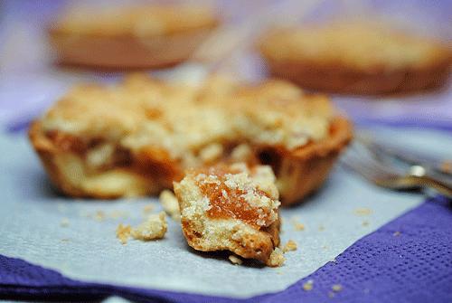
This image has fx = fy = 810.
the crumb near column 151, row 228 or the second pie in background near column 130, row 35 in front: The crumb
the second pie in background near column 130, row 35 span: 3.4 inches
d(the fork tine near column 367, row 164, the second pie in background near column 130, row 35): 6.4 inches
